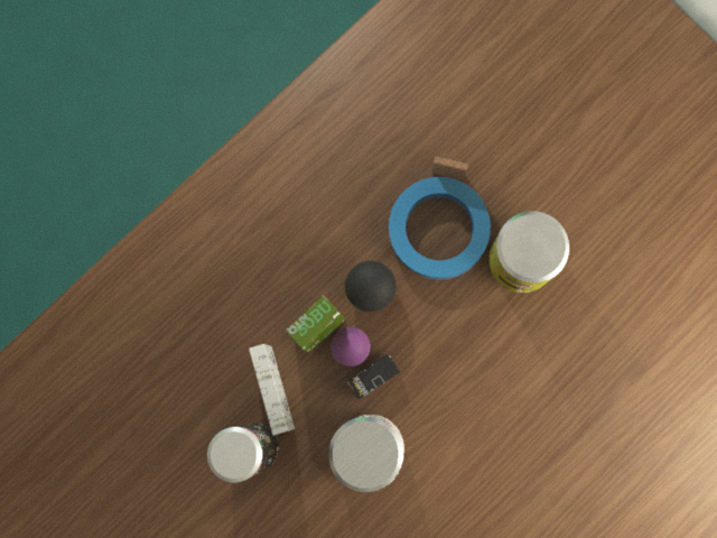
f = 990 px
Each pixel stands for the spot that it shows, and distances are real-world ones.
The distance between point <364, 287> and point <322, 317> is 2.3 in.
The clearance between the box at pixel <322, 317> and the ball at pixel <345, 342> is 0.3 in.
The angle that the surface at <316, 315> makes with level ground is 0°.
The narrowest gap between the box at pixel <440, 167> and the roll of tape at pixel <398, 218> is 0.2 in.
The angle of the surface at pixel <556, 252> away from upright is 90°.
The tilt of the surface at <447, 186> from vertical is 90°.
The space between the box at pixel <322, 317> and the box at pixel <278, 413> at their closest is 1.1 in.
